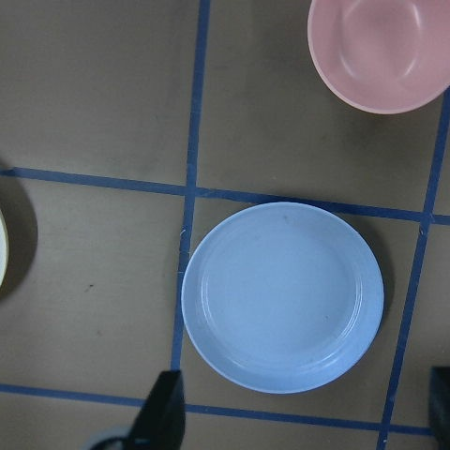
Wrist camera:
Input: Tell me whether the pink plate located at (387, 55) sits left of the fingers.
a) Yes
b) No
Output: b
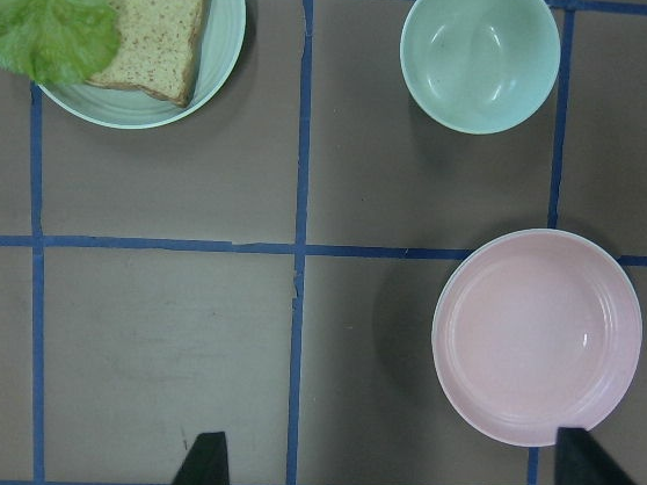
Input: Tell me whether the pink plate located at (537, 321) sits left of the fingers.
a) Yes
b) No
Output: b
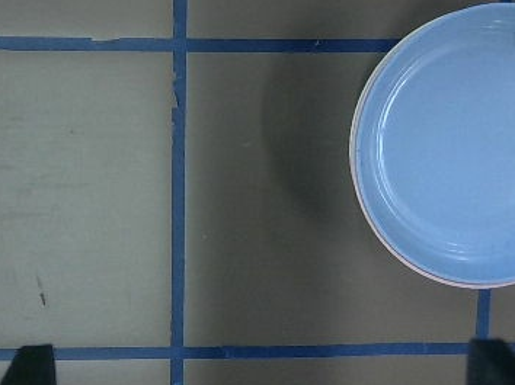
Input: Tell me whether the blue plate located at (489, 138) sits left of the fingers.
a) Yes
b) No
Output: b
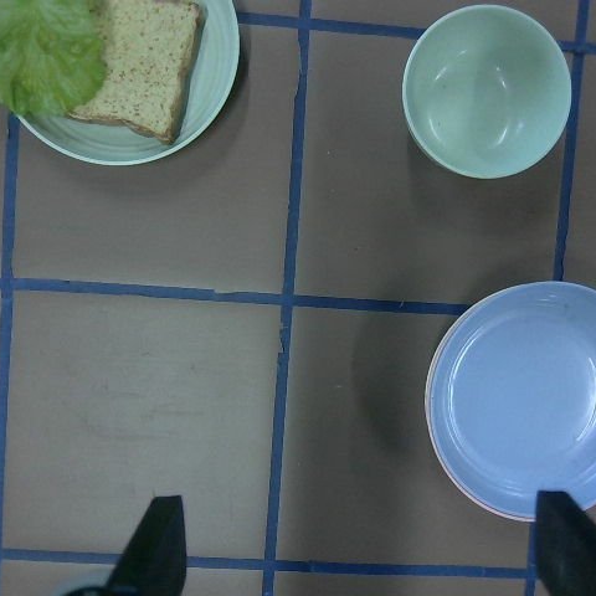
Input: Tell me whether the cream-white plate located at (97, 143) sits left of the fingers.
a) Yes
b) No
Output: a
